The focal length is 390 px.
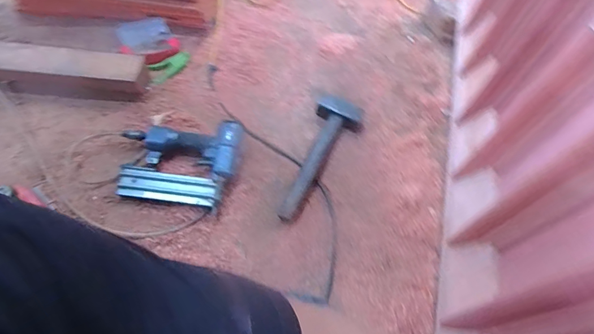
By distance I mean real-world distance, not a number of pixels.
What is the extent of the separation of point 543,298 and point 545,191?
0.134 meters

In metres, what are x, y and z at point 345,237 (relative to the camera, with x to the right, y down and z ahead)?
(0.101, 0.146, 0.815)

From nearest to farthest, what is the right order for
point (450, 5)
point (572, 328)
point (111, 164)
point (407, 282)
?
point (572, 328), point (407, 282), point (111, 164), point (450, 5)

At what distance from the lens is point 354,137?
0.949 meters

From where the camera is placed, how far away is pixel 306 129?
0.955 metres

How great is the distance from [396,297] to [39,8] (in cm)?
116.0

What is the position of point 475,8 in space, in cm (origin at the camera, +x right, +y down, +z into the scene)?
(42.5, -37.7, 93.8)

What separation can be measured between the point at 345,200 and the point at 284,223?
14.4 centimetres

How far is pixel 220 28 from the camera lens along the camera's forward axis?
110.3 cm

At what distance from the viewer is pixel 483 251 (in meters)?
0.633

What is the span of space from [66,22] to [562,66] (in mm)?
1156

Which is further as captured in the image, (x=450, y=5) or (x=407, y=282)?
(x=450, y=5)

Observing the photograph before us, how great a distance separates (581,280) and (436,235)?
1.427ft

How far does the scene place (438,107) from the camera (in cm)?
100.3

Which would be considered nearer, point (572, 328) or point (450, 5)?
point (572, 328)

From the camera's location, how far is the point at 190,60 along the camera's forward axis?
3.384ft

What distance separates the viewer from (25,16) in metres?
1.066

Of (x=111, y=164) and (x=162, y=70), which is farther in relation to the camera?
(x=162, y=70)

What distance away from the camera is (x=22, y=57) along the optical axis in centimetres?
92.2

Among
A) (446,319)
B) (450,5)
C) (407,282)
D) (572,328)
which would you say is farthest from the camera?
(450,5)

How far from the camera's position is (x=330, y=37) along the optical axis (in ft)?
3.694

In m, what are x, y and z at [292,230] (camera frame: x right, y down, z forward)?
(-0.009, 0.134, 0.829)

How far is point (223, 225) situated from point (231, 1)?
69.8cm
